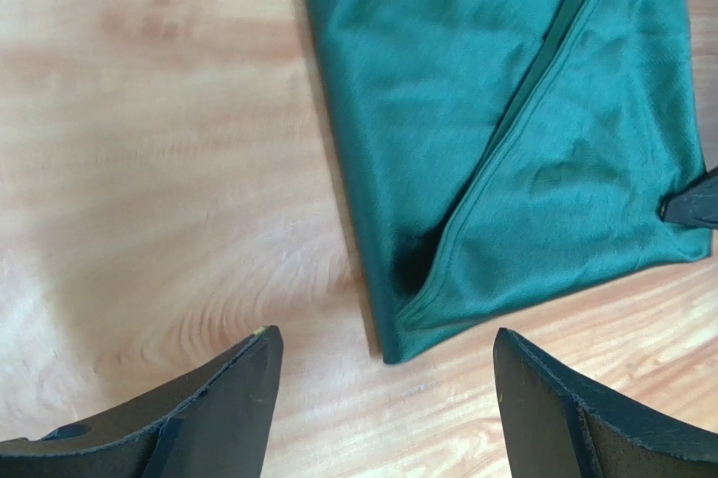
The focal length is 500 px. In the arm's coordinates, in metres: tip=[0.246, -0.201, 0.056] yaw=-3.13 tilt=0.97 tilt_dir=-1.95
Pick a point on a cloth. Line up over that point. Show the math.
Cloth: pixel (514, 102)
Where the gripper would land: (324, 327)
Offset right in the image ≈ 0.091 m
Offset up in the image ≈ 0.103 m
Image right, in the arm's axes = (cos(yaw), sin(yaw)) = (cos(-3.13), sin(-3.13)) = (-1.000, -0.012)
Image up, in the arm's axes = (-sin(yaw), cos(yaw)) = (0.012, -1.000)
Move = offset right × image right + offset up × image up = 0.091 × (-1.000, -0.012) + 0.103 × (0.012, -1.000) = (-0.090, -0.104) m
Goal = tip + move = (0.246, -0.201) + (-0.090, -0.104) = (0.156, -0.305) m
Length of the move = √((-0.090)² + (-0.104)²) = 0.138 m
Already lined up (within 0.02 m)? 0.138 ≥ 0.02, so no
